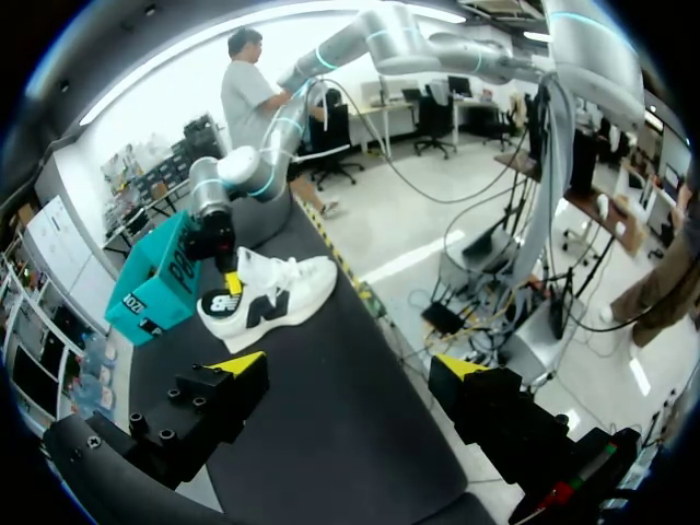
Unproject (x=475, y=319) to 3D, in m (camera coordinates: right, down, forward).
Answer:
(0.606, 0.251, 0.989)

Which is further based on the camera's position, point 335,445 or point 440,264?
point 440,264

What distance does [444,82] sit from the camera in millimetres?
1912

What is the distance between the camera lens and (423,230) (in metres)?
1.776

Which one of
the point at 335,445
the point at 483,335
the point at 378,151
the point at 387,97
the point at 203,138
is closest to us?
the point at 335,445

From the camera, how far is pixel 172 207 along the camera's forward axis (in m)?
2.566

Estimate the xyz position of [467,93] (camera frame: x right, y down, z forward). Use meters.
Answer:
(2.211, -3.304, 3.004)

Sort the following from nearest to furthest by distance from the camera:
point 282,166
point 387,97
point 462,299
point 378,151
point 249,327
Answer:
point 249,327 < point 282,166 < point 462,299 < point 387,97 < point 378,151

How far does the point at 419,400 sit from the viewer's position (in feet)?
0.963

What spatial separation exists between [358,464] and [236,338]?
317mm

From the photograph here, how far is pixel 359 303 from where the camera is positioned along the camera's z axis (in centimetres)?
44.5

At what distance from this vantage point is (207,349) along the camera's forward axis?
42.3 centimetres

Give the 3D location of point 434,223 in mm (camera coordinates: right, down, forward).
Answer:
(703, -373, 1818)

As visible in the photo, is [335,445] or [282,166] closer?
[335,445]

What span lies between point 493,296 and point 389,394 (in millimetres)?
978

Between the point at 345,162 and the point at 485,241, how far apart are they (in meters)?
2.590

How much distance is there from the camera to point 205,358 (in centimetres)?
40.6

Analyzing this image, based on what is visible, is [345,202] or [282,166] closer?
[282,166]

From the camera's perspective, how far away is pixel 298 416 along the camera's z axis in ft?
1.008

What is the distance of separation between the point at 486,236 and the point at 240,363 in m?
1.127

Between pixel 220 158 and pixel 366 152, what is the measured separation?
7.093ft

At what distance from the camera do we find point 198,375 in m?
0.061

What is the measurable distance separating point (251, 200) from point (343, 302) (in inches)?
28.93
